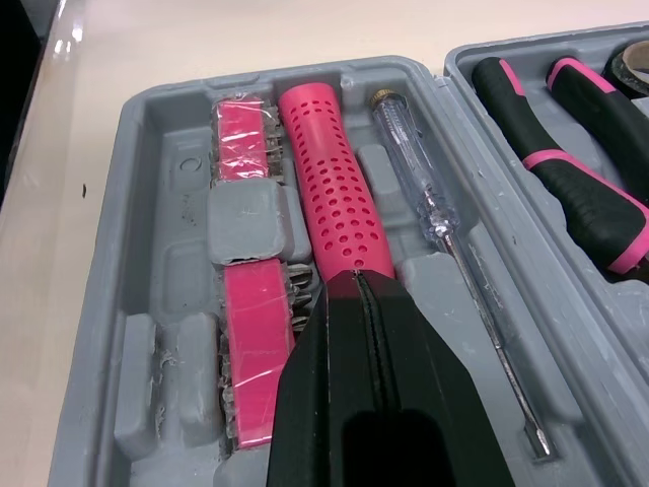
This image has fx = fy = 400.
[request] Which is nearer to us in this shot, the tool case located at (163, 113) or the pliers located at (578, 172)?
[reply] the pliers
[request] How far off is the pink perforated handle located at (330, 194) from whoever took this picture?
[reply] 12.1 cm
[request] Note to self: check how much farther the point at (544, 140) is from the camera than the point at (31, 462).
[reply] 3.6 cm
[request] Camera-to-point at (426, 143) range?
[reply] 13.7 cm
[request] nearer the camera? the point at (289, 146) or the point at (634, 280)
[reply] the point at (634, 280)
[request] what is distance of the point at (519, 146) to the camera
[reply] 13.1 cm
[request] Checking: how far is the point at (289, 146) from the pliers located at (578, 172)?
[reply] 9.3 cm
